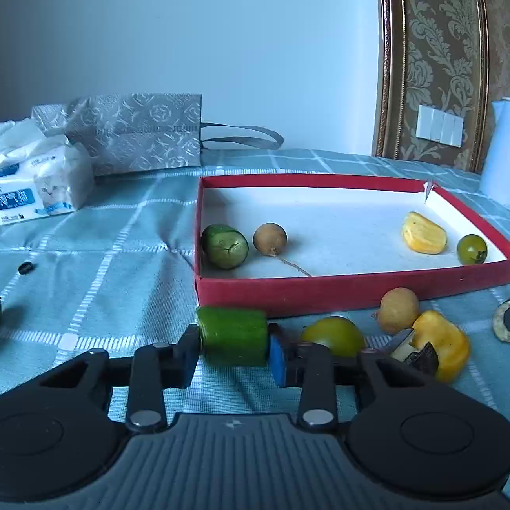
The small round brown fruit at (269,238) reaches the small dark green round fruit at (226,246) after moving, by the camera's directions, 0.034 m to the left, 0.008 m down and 0.014 m back.
camera-frame move from the small round brown fruit at (269,238) to the red box at (285,296): 0.002 m to the right, 0.039 m down and 0.057 m back
